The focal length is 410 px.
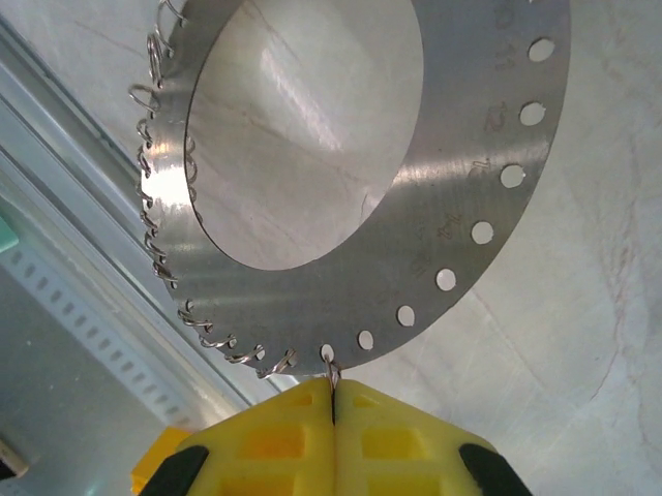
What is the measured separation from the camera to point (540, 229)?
0.14 meters

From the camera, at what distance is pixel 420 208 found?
99 millimetres

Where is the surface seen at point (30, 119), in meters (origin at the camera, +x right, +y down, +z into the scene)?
(-0.147, -0.065, 0.200)

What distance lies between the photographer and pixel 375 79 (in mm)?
139

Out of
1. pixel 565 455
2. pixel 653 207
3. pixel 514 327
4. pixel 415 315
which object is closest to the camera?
pixel 415 315

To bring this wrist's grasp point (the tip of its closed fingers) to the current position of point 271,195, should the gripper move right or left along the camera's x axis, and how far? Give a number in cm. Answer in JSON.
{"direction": "left", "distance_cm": 2.5}

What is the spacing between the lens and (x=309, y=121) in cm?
15.3

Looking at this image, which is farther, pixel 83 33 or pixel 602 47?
pixel 83 33

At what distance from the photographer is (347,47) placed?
0.450 ft

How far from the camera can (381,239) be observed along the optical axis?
103 millimetres

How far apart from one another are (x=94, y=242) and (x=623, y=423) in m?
0.27

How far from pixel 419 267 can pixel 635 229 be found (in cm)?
8.8

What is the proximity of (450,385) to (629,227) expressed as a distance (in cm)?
10.1

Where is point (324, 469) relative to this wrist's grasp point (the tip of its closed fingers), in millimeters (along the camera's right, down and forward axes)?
(-2, -4, -35)

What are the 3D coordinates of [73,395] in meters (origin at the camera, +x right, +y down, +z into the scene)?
(-0.201, 0.116, 0.321)

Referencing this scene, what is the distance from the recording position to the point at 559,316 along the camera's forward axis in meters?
0.16

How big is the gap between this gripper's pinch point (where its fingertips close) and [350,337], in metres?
0.02

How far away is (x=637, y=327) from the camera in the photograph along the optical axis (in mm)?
149

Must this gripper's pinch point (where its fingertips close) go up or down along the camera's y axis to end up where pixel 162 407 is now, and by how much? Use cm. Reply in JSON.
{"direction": "down", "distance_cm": 7.7}

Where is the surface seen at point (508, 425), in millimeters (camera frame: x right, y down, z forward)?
(86, 83, 191)

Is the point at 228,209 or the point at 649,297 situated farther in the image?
the point at 228,209

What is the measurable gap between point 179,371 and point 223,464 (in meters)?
0.22

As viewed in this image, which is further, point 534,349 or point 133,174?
point 133,174

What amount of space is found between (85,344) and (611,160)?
1.030 feet

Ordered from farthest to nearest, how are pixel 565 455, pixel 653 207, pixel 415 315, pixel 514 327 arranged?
pixel 565 455 → pixel 514 327 → pixel 653 207 → pixel 415 315

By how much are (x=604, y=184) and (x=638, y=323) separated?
57 millimetres

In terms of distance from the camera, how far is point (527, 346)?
0.17 metres
